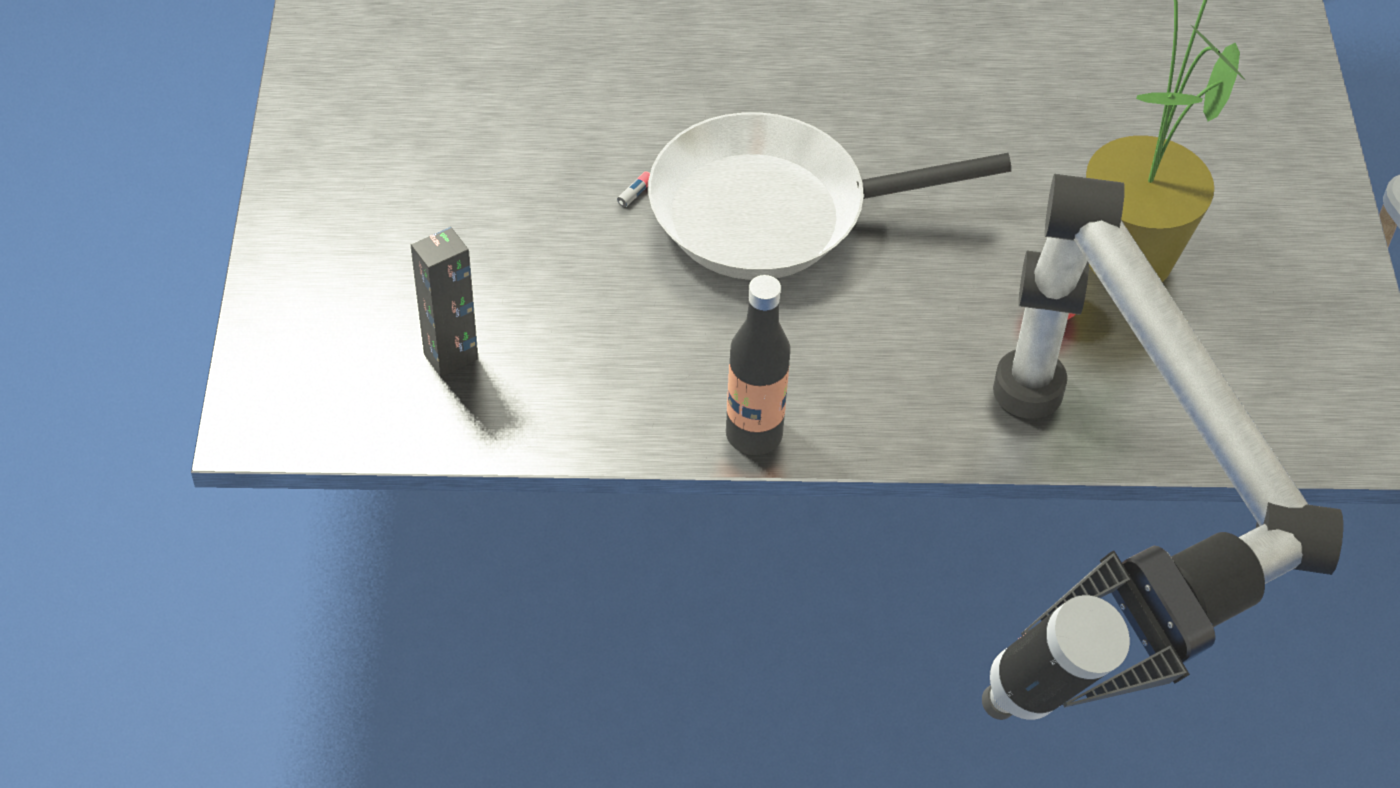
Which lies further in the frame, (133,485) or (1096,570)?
(133,485)

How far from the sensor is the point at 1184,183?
2330 mm

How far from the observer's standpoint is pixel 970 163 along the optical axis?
2.419m

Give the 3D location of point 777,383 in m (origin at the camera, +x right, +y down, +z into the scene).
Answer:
(0.077, -0.010, 2.161)

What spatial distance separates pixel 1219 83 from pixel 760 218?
525mm

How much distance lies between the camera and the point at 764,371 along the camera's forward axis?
2137mm

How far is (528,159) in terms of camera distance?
2499 mm

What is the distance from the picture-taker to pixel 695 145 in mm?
2481

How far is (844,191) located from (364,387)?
58.5 centimetres

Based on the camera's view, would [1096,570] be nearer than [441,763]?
Yes

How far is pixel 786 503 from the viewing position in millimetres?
3137

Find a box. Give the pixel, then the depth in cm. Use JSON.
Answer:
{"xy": [445, 301], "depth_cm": 221.3}

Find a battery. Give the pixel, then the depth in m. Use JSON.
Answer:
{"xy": [634, 190], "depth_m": 2.455}

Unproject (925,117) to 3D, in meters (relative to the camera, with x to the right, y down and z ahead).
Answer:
(0.266, -0.326, 2.557)

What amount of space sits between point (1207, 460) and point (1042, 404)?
0.180 m

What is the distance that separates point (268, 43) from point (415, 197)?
1.038ft

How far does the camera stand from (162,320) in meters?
3.319

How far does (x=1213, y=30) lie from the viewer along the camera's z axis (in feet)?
8.736

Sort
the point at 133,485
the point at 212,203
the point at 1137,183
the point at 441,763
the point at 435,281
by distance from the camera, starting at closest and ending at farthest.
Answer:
the point at 435,281 → the point at 1137,183 → the point at 441,763 → the point at 133,485 → the point at 212,203
